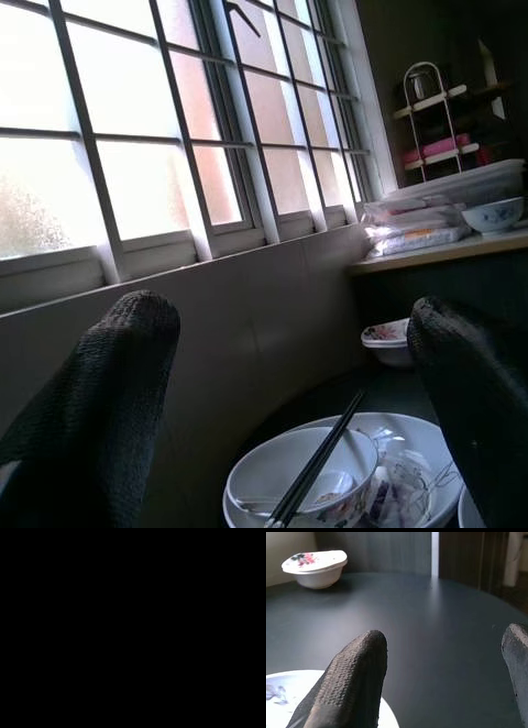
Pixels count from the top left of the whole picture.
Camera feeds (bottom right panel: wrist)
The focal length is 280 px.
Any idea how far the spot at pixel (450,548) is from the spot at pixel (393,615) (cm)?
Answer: 33.2
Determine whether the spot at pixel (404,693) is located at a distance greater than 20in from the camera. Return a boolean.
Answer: false
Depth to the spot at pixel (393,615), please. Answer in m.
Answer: 0.481
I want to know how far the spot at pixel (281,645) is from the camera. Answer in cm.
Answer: 42.8
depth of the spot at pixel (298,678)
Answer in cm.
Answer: 28.8
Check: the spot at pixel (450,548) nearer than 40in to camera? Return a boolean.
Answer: true
